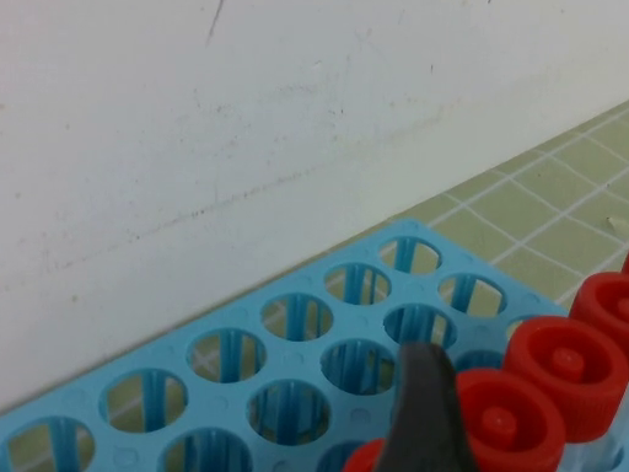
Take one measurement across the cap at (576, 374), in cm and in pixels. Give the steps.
Actual size ≈ 3.2 cm
Endpoints: (529, 319), (613, 417)
Size in the image = √((613 − 529)² + (417 − 319)²) = 129 px
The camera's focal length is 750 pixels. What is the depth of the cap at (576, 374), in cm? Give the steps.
Depth = focal length × actual size ÷ size in the image = 750 × 3.2 ÷ 129 = 18.6 cm
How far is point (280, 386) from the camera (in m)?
0.25
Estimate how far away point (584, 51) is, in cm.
48.5
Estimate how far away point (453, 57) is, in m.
0.39
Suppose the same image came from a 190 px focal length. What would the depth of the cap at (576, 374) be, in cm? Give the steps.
Depth = focal length × actual size ÷ size in the image = 190 × 3.2 ÷ 129 = 4.7 cm
